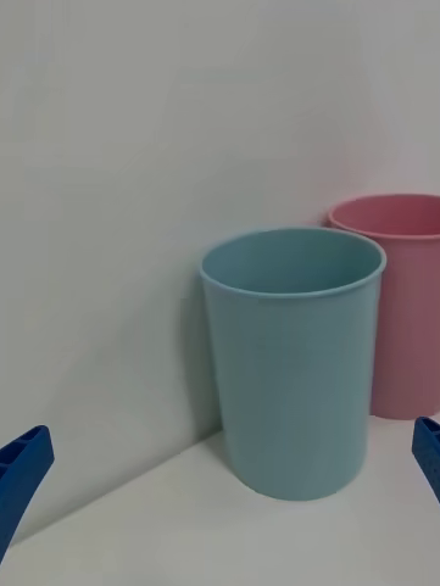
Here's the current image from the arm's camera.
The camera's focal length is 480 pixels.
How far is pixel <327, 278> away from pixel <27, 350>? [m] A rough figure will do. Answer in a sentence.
Between pixel <327, 278> and pixel <27, 350>, the distance is 0.29 m.

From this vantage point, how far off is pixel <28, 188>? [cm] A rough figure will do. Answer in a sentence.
Along the camera's viewing axis, pixel <28, 188> is 37 cm out.

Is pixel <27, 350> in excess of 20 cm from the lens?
yes

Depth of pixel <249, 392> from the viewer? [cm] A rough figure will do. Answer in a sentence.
The depth of pixel <249, 392> is 42 cm.

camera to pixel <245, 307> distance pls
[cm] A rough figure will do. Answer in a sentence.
Pixel <245, 307> is at a depth of 38 cm.

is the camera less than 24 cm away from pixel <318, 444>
no

